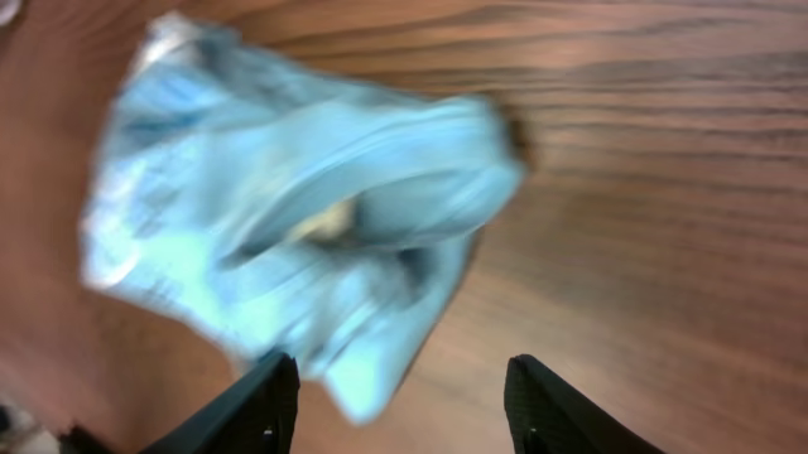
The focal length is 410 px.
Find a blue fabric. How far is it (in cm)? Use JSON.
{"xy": [250, 139], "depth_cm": 18.5}
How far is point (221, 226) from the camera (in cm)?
18.6
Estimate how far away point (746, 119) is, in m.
0.144
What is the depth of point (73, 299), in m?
0.422
